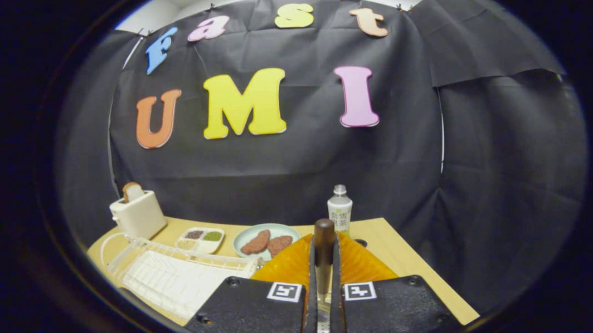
- Say the depth of the surface at (257, 211). A rough figure will do. Reply in plain English.
- I'd estimate 697 millimeters.
- Say the depth of the surface at (420, 77). A rough figure will do. Reply in plain English.
- I'd estimate 573 millimeters.
- Say the depth of the surface at (211, 257). A rough figure will do. Reply in plain English.
- I'd estimate 384 millimeters.
- Say the depth of the surface at (226, 80). A rough figure will do. Reply in plain English.
- I'd estimate 619 millimeters.
- Say the depth of the surface at (296, 151). A rough figure will do. Reply in plain English.
- I'd estimate 664 millimeters.
